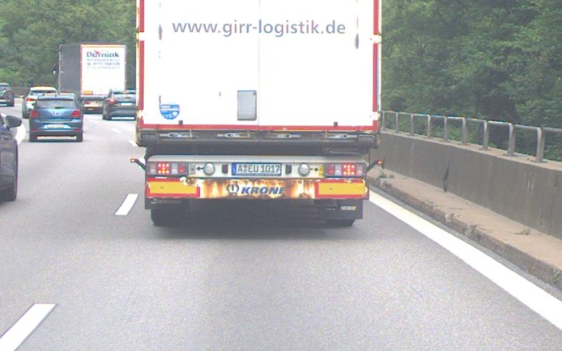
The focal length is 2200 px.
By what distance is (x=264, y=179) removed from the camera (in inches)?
882

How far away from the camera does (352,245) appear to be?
2269cm

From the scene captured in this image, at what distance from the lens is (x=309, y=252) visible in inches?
861

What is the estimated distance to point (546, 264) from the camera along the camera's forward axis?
763 inches

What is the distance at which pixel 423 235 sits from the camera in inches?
960

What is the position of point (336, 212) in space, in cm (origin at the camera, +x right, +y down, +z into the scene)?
(60, 40, 2400)

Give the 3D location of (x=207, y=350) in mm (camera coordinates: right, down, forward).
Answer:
(-445, 1052, 13299)

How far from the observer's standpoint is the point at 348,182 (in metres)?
22.3

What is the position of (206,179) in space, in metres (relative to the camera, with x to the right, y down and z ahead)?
(-0.76, 0.04, 22.45)

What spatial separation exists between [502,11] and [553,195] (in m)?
37.7

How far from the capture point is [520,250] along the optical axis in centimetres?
2197

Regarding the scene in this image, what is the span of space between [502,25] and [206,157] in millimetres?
38772

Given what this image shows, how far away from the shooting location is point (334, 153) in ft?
74.1

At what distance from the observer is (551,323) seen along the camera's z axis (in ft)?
49.0
